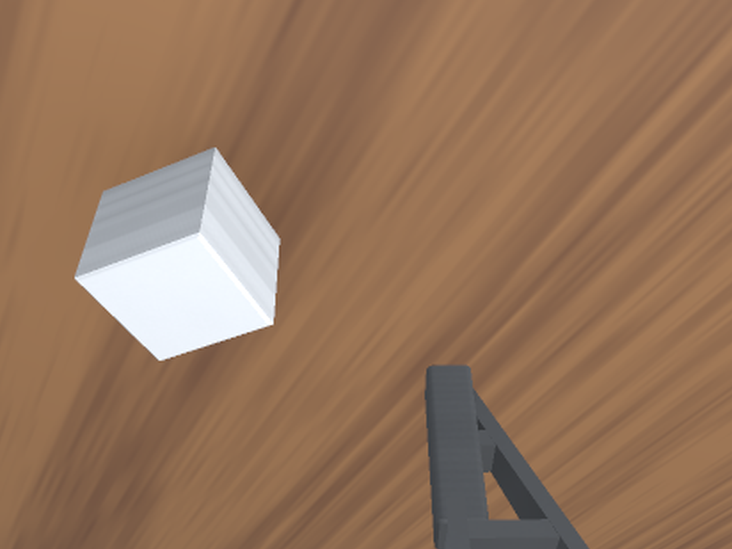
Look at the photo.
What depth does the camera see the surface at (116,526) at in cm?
Depth: 30.4 centimeters.

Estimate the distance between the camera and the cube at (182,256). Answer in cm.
Roughly 16.0 centimeters.

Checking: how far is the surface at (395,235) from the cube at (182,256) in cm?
roughly 6.1 centimeters

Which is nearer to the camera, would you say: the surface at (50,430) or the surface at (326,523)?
Going with the surface at (50,430).

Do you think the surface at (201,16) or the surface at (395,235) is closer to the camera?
The surface at (201,16).

